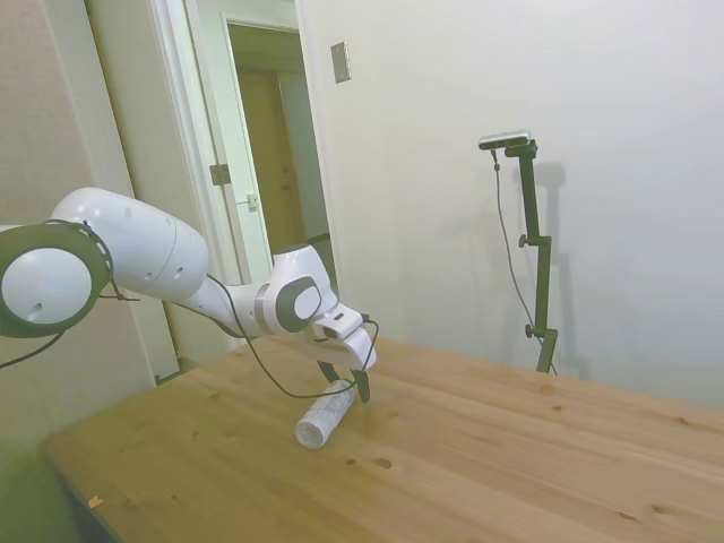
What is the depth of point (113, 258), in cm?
50.2
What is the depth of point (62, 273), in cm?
40.4
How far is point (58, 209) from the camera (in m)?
0.495
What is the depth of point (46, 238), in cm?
40.4
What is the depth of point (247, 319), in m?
0.762
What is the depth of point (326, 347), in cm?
88.3
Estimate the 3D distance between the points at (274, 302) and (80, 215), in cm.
31.5
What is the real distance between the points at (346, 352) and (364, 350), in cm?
4.0
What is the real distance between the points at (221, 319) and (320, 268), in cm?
19.6
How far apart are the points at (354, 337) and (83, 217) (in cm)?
47.7
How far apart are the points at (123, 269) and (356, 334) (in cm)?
42.3
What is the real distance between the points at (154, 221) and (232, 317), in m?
0.278
